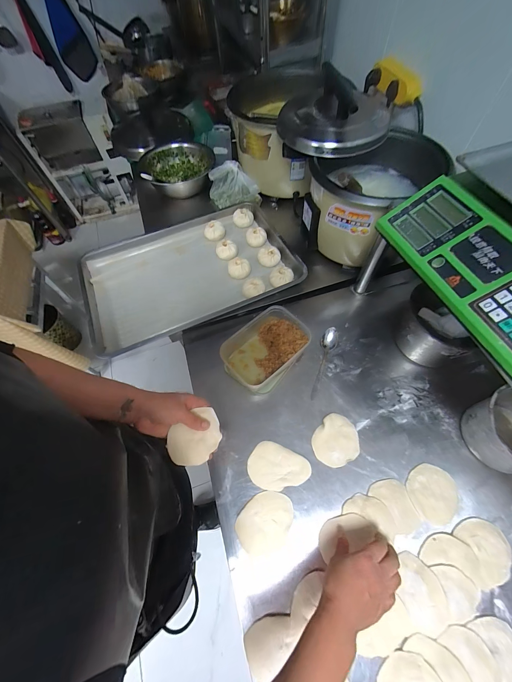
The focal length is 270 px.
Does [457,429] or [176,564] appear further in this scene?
[457,429]

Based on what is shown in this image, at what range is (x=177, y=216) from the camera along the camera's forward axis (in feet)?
3.38

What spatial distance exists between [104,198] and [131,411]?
7.736 feet

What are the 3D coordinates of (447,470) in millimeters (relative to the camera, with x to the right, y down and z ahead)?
(385, 259, 533)

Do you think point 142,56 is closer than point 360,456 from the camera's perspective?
No

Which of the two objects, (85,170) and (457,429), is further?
(85,170)

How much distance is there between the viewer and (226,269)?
80.3 centimetres

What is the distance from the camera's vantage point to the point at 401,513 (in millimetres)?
499

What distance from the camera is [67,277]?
2.12 meters

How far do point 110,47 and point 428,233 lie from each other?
215.6 cm

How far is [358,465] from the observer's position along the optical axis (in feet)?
1.78

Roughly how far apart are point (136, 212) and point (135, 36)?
3.213ft

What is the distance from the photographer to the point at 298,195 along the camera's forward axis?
917 millimetres

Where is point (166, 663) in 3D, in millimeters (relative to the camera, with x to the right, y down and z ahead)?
(-288, 1044, 859)

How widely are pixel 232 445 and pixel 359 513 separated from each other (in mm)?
273

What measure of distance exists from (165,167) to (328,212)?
72.3 centimetres

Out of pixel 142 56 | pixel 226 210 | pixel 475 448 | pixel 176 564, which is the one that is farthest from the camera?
pixel 142 56

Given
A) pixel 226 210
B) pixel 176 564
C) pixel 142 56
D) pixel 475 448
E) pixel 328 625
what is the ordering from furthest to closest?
pixel 142 56 → pixel 226 210 → pixel 475 448 → pixel 176 564 → pixel 328 625

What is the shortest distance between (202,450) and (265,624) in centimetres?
29.4

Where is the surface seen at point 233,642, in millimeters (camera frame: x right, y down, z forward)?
(-75, 997, 879)

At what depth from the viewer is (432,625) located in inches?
16.81

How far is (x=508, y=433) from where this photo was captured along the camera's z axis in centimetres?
56.4

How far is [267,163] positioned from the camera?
2.800 ft
